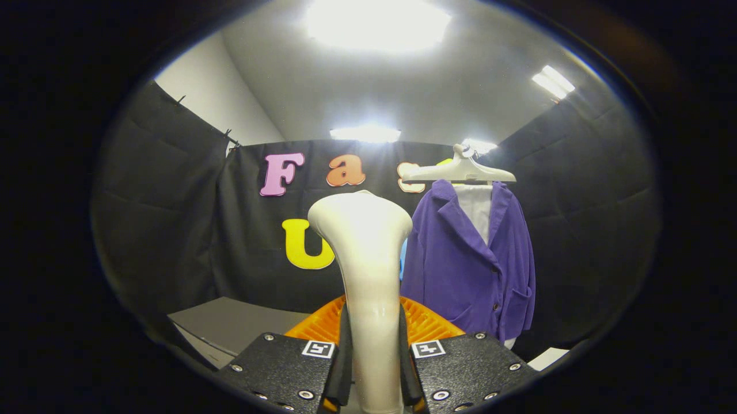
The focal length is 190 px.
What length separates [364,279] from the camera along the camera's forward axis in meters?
0.115

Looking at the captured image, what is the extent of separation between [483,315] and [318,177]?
109.1 centimetres

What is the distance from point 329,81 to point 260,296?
2.259m

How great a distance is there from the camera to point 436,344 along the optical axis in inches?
2.34

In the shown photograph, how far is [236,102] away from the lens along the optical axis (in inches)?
41.66

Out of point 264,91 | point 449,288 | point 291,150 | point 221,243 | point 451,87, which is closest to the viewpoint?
point 449,288

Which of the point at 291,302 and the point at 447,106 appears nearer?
the point at 291,302

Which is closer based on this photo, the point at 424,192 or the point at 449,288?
the point at 449,288

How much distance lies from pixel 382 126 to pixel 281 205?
91.22 inches

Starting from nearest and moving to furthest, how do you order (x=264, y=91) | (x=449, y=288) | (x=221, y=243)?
1. (x=449, y=288)
2. (x=221, y=243)
3. (x=264, y=91)

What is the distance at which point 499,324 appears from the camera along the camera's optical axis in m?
0.340

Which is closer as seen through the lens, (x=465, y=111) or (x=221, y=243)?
(x=221, y=243)

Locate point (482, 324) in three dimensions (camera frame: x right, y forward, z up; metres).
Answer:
(0.287, 0.350, -0.333)

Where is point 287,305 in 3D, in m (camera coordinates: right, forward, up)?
(-0.456, 0.815, -0.555)

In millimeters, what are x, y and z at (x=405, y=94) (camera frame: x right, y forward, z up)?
(376, 1799, 1655)

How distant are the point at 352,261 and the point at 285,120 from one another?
2.811m

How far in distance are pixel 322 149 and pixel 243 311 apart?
110.3cm

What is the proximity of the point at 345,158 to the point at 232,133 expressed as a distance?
111.5 cm

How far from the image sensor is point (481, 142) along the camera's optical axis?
2926 millimetres

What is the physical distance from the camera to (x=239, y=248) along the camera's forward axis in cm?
82.4

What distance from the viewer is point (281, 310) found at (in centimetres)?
45.3

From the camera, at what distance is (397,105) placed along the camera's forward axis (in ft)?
6.751

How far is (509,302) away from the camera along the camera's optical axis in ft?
1.160
